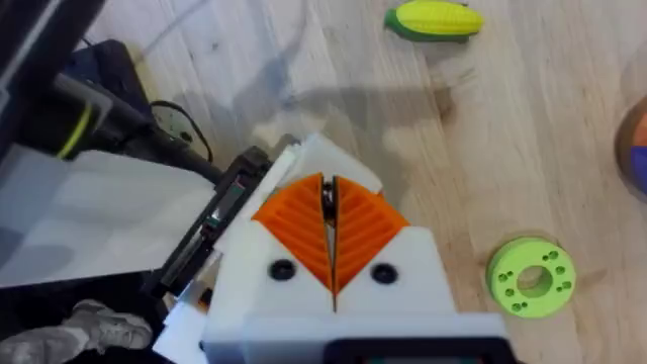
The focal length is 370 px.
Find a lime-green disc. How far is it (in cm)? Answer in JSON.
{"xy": [531, 302], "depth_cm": 39.8}
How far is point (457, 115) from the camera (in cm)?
38.3
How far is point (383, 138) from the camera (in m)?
0.389
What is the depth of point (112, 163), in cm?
15.1
